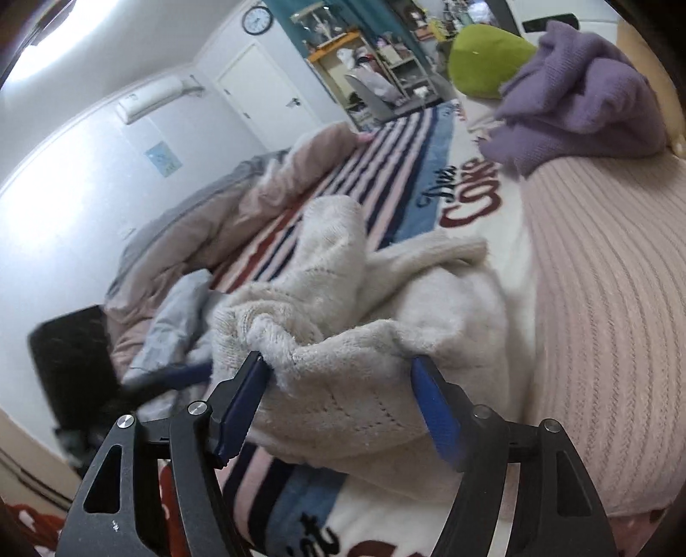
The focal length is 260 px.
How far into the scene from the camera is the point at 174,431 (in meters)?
0.06

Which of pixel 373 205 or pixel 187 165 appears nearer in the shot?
pixel 373 205

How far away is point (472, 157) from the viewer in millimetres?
446

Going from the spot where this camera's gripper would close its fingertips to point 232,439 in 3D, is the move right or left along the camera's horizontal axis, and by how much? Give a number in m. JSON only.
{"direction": "left", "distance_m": 0.032}

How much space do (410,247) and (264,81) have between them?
3563 millimetres

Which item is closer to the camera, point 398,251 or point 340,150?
point 398,251

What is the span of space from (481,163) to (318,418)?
0.51 meters

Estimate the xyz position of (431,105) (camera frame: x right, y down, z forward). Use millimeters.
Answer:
(605, -1183, 1303)

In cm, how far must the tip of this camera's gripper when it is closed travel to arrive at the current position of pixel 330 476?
14.9

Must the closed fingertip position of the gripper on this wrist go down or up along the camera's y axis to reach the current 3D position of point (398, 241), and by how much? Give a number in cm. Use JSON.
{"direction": "up", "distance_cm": 11.2}

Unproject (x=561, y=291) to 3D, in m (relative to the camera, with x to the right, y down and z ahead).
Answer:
(0.180, 0.002, 0.155)

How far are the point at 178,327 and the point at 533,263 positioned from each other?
58.9 cm

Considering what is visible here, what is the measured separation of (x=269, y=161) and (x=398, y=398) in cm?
102.7

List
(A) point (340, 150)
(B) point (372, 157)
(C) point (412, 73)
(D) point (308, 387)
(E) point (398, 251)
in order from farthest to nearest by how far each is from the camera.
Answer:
(C) point (412, 73), (A) point (340, 150), (B) point (372, 157), (E) point (398, 251), (D) point (308, 387)

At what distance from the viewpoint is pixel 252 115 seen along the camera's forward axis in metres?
2.89

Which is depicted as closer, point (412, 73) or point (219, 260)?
point (219, 260)

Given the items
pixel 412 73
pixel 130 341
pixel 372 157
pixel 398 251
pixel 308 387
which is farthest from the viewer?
pixel 412 73

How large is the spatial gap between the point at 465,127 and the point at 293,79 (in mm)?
2850

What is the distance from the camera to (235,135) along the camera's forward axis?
290.8 cm

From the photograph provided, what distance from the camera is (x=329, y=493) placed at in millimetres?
183

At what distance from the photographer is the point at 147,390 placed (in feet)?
0.52

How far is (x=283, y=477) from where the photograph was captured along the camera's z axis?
0.706 ft

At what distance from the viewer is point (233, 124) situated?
9.439ft

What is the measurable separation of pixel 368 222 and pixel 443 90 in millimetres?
2529

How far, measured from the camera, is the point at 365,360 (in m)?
0.10

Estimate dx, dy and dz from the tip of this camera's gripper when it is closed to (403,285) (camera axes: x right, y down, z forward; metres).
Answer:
(0.043, -0.040, 0.045)

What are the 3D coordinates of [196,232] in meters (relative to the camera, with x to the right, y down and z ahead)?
(-0.425, -0.174, 0.699)
